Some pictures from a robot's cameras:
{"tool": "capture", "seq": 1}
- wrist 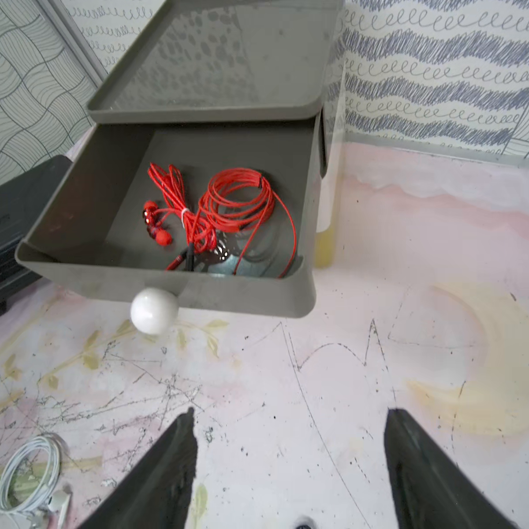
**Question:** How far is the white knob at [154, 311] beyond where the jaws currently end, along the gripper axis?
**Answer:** about 8.9 centimetres

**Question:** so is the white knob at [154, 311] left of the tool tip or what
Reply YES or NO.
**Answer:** YES

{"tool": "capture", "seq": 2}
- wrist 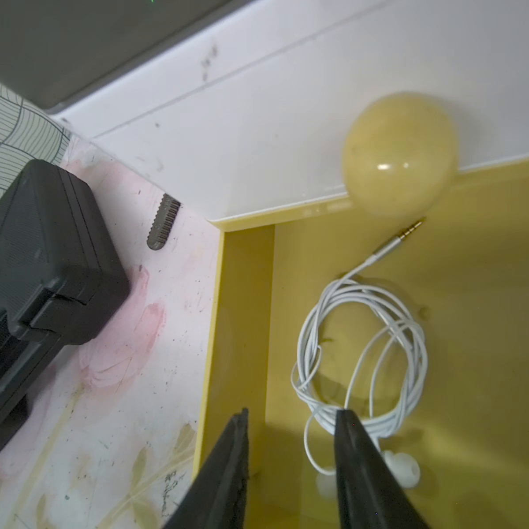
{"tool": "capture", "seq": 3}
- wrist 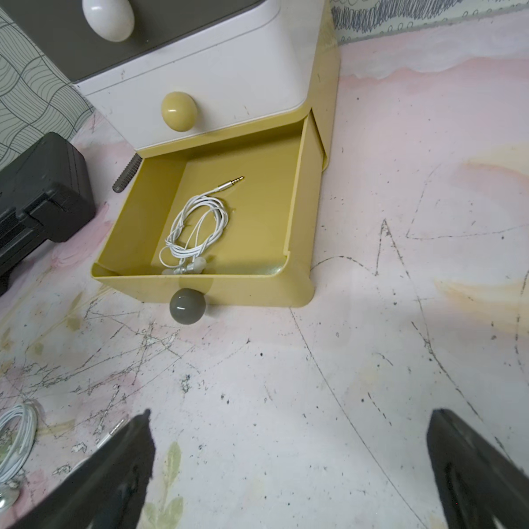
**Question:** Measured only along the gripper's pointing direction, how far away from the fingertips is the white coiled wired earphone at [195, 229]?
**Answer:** about 24.4 centimetres

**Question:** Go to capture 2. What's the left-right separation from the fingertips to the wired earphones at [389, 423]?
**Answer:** 4.7 centimetres right

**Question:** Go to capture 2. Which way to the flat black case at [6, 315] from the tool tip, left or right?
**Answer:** left

